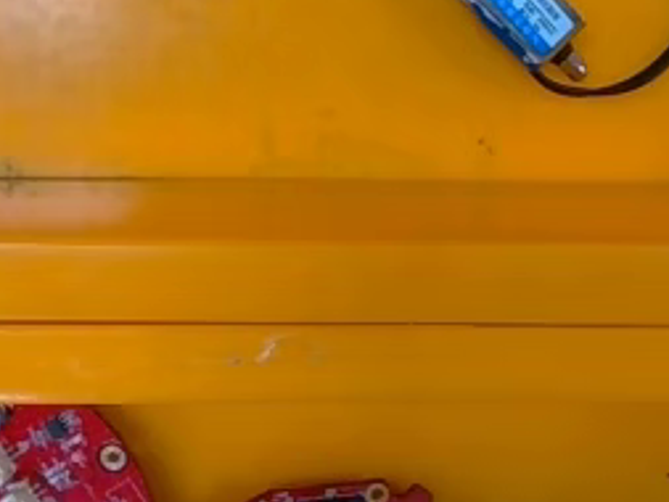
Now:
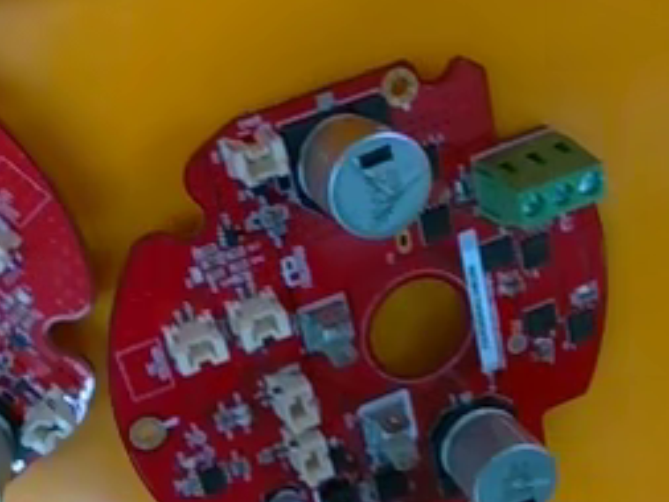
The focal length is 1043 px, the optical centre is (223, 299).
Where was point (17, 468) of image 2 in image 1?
out of view
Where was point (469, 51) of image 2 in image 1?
[424, 482]
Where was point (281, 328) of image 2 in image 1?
out of view
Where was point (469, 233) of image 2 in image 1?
out of view
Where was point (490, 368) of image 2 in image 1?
out of view
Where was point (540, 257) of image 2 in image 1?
out of view
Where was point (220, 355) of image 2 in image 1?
out of view
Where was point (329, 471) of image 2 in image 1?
out of view
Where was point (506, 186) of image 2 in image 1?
out of view
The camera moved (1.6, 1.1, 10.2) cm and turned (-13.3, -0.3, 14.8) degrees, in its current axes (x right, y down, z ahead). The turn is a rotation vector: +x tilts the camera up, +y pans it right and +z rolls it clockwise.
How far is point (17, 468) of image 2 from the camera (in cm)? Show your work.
Same point in image 1: out of view, so can't triangulate
Estimated depth ≈ 18.0 cm
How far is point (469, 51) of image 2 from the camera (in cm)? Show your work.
Same point in image 1: (424, 482)
Lens distortion: small
Without the rotation = (424, 482) rotated by (13.3, 0.3, -14.8) degrees = (437, 183)
Disparity in y = 183 - 51 = 132 px
Pixels from centre = 183 - 299 = -116 px
Depth = (focal length · move down - pixels from centre · move ahead) / disparity = (1043 · 1.1 - (-116) · 10.2) / 132 = (1147.3 - (-1183.2)) / 132 = 2330.5 / 132 = 17.7 cm
